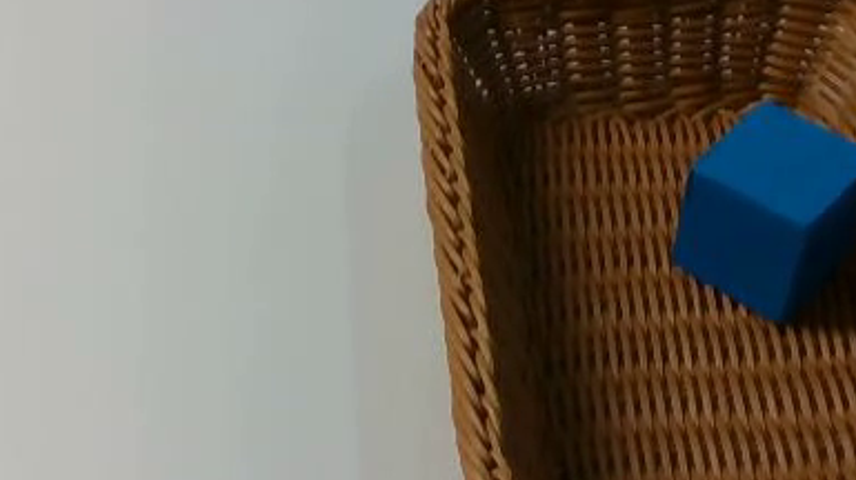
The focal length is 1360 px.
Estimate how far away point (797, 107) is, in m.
0.60
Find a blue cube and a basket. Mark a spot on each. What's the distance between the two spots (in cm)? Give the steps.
Blue cube: pixel (777, 196), depth: about 48.4 cm
Basket: pixel (677, 458), depth: about 47.7 cm
Offset in the image plane: about 9.9 cm
Depth offset = 48.4 - 47.7 = 0.7 cm
Total distance = sqrt(offset in the image plane^2 + depth offset^2) = sqrt(9.9^2 + 0.7^2) = 9.9 cm
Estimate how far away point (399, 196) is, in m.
0.58
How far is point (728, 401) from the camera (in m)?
0.49
